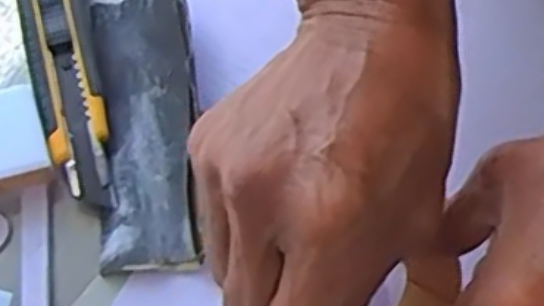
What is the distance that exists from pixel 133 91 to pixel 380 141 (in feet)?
0.603

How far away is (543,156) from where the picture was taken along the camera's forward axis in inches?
12.23

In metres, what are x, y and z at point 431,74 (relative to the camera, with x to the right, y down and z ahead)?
(0.051, -0.025, 0.295)

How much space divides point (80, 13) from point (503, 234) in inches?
9.37

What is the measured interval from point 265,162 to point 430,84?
0.196 feet

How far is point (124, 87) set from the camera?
434 millimetres

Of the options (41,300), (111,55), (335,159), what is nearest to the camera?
(335,159)

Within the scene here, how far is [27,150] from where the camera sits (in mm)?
405

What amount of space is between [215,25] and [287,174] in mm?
192

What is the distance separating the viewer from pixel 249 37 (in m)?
0.447

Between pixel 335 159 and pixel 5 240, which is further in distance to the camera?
pixel 5 240

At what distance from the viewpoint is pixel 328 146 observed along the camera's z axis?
0.911 ft

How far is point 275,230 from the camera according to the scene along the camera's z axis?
0.280m

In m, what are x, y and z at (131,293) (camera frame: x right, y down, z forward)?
(-0.061, 0.061, 0.398)

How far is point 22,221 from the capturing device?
41.2 centimetres

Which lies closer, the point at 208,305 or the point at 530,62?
the point at 208,305

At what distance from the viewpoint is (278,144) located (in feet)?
0.924

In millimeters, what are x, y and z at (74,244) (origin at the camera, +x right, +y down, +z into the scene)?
(-89, 41, 412)

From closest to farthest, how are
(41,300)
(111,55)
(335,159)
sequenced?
(335,159)
(41,300)
(111,55)

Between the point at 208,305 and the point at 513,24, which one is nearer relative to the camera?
the point at 208,305

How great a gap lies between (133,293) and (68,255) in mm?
36

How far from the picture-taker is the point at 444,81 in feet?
0.970
